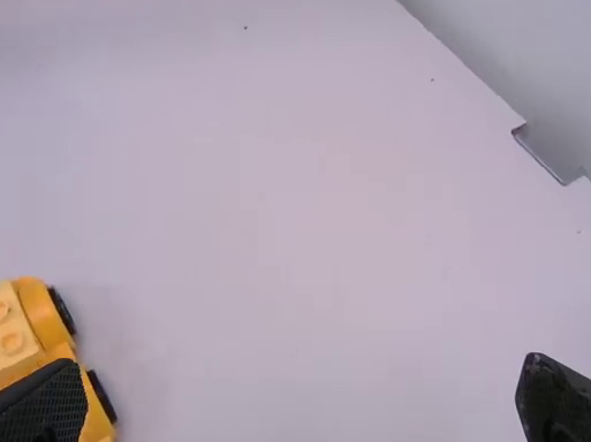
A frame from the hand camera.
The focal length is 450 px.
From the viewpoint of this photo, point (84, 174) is two hundred eighty-three millimetres away.
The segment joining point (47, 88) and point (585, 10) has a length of four hundred thirteen millimetres.
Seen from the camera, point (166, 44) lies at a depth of three hundred sixty-two millimetres.
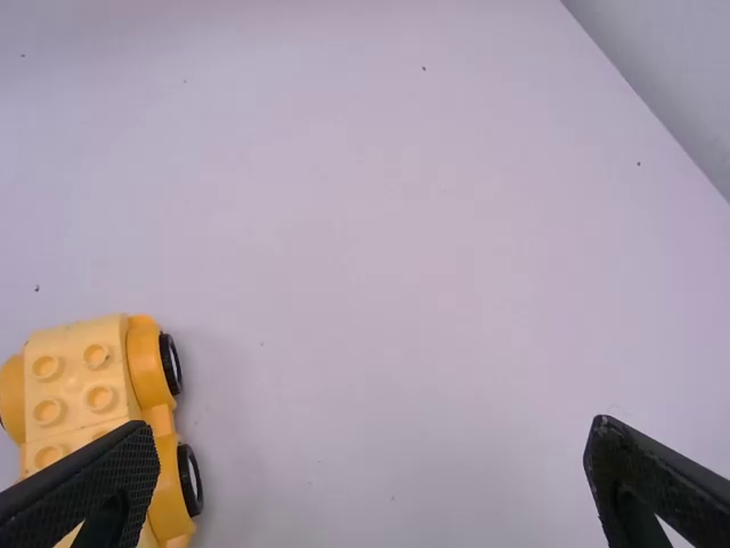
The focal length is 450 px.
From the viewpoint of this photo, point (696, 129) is three hundred sixty millimetres away.
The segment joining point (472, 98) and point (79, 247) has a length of two hundred seventy-six millimetres.
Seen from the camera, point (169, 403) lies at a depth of one hundred eighty-two millimetres.
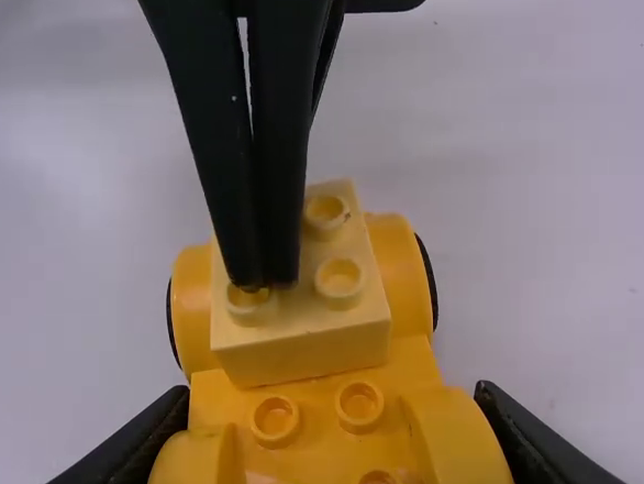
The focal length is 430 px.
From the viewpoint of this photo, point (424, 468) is sixty-nine millimetres away.
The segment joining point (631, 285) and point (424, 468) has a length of ninety millimetres.
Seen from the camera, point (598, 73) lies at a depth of one hundred ninety-three millimetres.
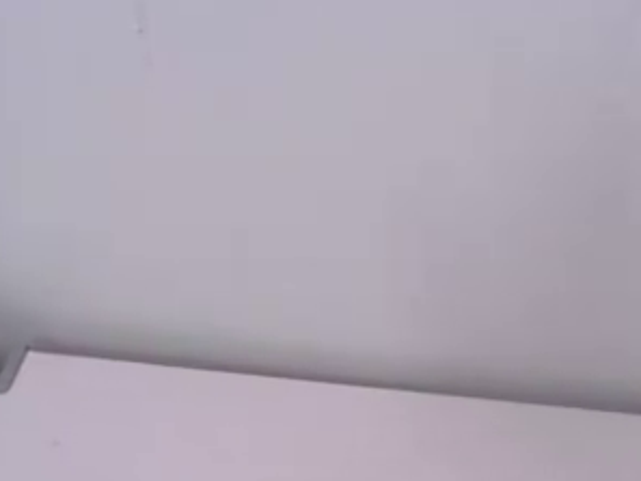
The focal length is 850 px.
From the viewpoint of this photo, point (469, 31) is three hundred fifty-three millimetres away.
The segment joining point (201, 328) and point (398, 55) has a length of two hundred nine millimetres.
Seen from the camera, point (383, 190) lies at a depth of four hundred thirteen millimetres.
